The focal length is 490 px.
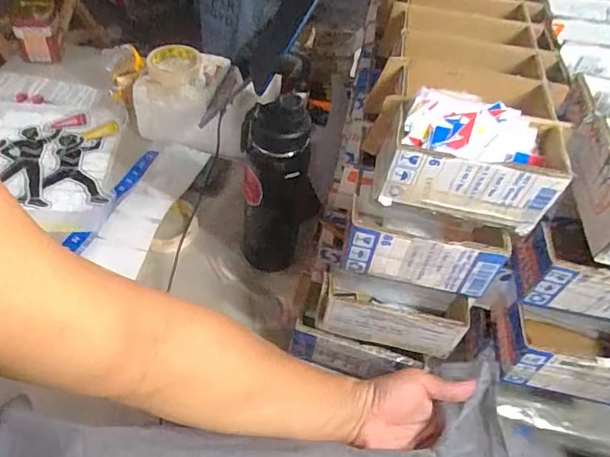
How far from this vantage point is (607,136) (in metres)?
0.492

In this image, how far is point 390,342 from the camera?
0.565 m

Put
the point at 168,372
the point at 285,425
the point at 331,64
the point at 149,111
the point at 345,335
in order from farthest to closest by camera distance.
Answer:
the point at 331,64, the point at 149,111, the point at 345,335, the point at 285,425, the point at 168,372

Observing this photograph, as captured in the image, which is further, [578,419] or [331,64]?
[331,64]

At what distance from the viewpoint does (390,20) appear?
2.080ft

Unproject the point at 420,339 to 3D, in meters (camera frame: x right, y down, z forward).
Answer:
(0.125, 0.122, 0.550)

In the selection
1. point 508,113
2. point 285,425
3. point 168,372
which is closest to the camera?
point 168,372

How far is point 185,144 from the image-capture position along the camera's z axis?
869 millimetres

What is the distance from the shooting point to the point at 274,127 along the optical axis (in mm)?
545

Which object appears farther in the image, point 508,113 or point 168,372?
point 508,113

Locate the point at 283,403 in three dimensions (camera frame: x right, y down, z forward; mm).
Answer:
(-18, 147, 412)

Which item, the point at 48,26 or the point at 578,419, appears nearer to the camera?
the point at 578,419

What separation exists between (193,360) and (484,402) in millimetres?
289

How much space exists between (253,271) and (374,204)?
230 mm

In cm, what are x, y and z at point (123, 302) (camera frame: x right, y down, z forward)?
(-12.2, 5.0, 32.2)

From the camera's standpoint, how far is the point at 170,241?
2.364 feet

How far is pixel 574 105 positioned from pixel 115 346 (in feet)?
1.693

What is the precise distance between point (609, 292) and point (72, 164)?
0.800 meters

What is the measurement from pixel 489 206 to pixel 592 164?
125 mm

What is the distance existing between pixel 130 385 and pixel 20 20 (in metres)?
0.963

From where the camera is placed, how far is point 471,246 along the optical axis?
48.7 cm

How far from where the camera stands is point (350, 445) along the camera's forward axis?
45.7 centimetres

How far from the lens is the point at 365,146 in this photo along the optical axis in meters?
0.533
